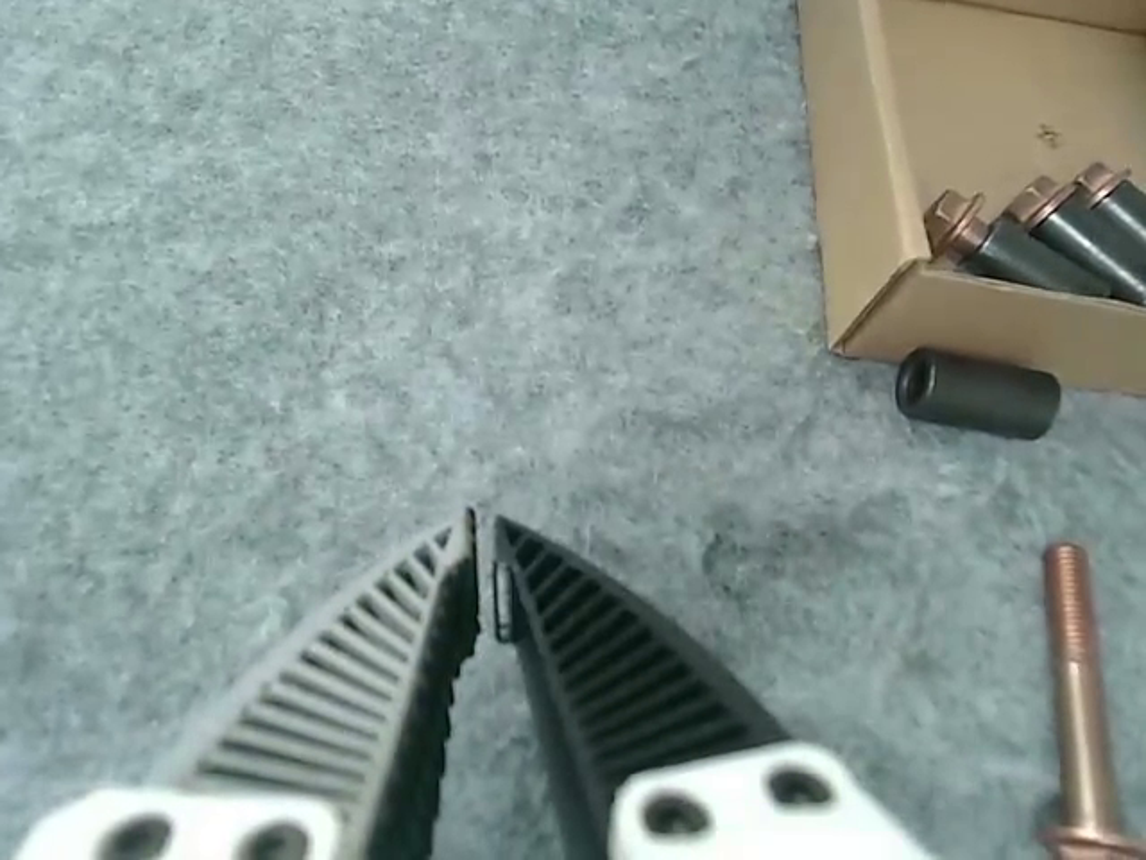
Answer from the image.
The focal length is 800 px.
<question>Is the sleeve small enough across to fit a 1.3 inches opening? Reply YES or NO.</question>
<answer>YES</answer>
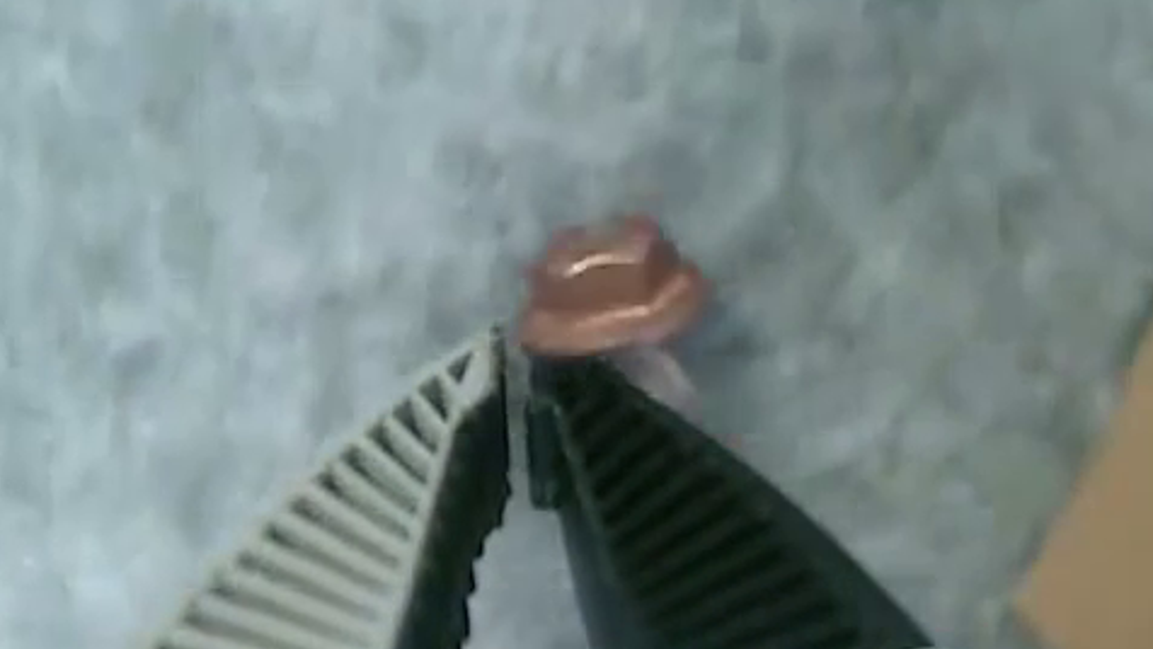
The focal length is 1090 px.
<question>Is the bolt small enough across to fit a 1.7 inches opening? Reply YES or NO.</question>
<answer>YES</answer>
